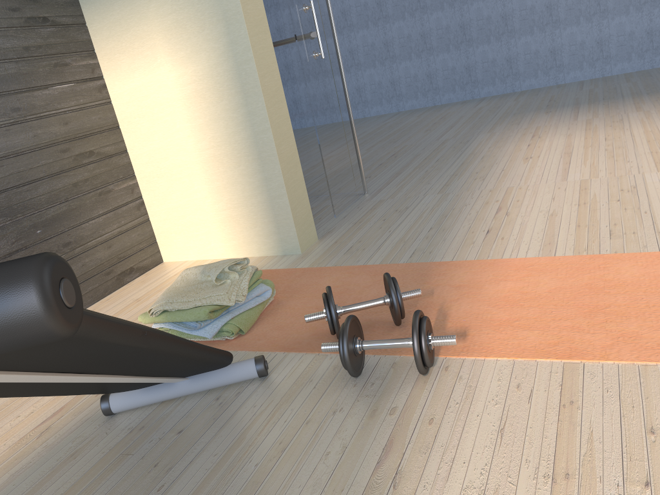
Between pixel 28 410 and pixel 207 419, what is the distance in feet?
2.31

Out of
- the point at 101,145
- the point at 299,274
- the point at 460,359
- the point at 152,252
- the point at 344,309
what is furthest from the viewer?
the point at 152,252

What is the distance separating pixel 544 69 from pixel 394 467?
6.62 metres

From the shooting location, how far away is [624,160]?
3.14 metres

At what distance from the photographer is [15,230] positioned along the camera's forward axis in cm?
241

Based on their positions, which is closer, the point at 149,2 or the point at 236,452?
the point at 236,452

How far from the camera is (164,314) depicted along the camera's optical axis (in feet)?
6.76

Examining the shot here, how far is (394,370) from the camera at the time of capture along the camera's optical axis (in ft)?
5.31

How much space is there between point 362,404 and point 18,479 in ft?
3.05

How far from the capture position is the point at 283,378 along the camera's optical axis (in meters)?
1.70

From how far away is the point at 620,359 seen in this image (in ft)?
4.70

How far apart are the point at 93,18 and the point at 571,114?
3.76 metres

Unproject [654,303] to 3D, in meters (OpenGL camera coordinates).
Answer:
(0.94, -0.16, -1.65)

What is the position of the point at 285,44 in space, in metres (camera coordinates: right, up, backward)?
(-0.27, 1.24, -3.49)

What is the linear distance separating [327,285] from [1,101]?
1.56 m

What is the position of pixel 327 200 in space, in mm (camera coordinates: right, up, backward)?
(-19, 311, -3753)

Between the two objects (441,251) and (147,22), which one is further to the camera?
(147,22)

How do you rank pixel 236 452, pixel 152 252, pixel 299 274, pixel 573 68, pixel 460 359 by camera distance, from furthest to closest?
pixel 573 68 > pixel 152 252 > pixel 299 274 > pixel 460 359 > pixel 236 452

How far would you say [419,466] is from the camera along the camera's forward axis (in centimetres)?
123

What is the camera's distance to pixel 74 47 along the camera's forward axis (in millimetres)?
2726

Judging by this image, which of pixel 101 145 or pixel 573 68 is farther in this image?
pixel 573 68

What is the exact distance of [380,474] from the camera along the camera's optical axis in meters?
1.23

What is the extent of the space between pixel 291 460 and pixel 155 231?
2.06 meters
